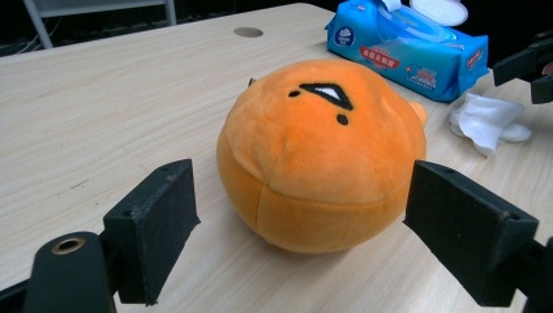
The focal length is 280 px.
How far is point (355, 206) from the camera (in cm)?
12.9
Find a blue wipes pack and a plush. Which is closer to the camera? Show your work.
Blue wipes pack: at (421, 54), depth ≈ 34.8 cm
Plush: at (321, 141), depth ≈ 12.5 cm
Depths: 12.5 < 34.8
Closer: plush
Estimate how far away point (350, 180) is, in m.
0.126
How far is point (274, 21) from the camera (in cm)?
53.1
